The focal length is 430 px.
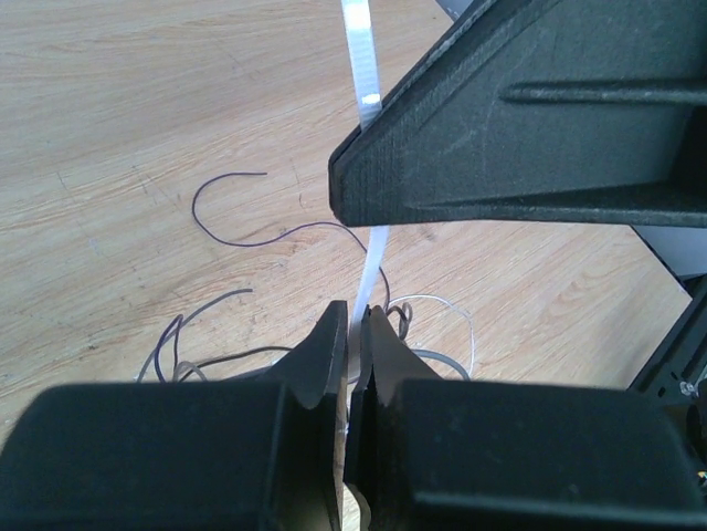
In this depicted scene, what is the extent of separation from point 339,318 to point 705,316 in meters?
0.657

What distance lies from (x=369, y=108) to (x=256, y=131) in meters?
0.412

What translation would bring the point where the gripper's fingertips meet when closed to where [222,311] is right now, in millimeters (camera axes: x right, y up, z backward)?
(-108, -21, -227)

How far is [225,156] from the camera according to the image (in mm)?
439

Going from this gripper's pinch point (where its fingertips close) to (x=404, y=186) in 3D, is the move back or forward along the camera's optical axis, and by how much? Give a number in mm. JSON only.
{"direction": "back", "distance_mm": 67}

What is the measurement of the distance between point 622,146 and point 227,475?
92 mm

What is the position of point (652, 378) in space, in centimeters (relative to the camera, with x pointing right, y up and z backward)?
(34.7, -13.0, -49.6)

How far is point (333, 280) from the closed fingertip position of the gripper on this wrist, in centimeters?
27.5

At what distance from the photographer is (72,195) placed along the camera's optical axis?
0.373m

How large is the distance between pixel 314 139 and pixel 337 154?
0.419 metres

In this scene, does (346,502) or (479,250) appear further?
(479,250)

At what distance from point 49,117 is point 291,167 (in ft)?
0.741

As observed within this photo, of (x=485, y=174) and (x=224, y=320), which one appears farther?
(x=224, y=320)

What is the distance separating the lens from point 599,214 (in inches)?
3.40

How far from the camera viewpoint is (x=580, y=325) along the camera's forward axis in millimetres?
507

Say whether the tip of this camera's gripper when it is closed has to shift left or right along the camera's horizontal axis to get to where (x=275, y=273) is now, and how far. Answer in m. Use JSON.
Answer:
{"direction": "left", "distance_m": 0.067}

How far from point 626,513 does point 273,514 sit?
0.026m

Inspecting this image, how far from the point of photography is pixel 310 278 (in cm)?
41.7

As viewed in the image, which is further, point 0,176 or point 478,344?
point 478,344

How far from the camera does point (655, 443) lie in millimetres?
32

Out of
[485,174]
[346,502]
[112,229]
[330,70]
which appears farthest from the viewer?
[330,70]

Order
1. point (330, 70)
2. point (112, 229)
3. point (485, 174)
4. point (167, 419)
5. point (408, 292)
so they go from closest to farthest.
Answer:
point (167, 419), point (485, 174), point (112, 229), point (408, 292), point (330, 70)

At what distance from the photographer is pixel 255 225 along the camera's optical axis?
42.0cm

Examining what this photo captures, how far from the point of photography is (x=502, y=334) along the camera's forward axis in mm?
464

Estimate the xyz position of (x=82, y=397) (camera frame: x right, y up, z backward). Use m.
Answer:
(-0.022, -0.010, -0.034)

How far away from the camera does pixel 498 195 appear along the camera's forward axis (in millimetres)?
86

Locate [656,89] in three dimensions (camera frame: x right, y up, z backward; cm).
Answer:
(5.6, 3.3, -7.9)
